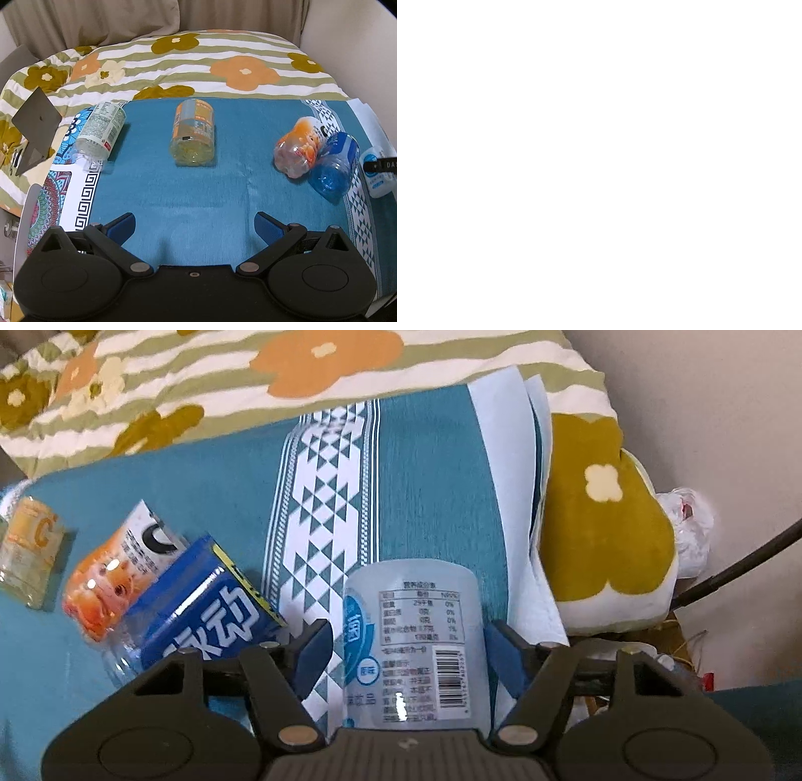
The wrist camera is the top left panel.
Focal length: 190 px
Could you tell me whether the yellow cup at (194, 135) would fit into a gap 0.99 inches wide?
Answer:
Nope.
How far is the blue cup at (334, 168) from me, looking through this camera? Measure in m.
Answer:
About 0.189 metres.
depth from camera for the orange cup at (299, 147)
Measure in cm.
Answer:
About 20.2 centimetres.
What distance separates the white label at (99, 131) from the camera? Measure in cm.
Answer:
About 24.2 centimetres.
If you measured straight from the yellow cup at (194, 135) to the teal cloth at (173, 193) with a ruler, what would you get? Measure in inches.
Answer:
About 3.2 inches.
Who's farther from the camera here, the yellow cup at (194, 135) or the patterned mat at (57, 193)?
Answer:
The patterned mat.
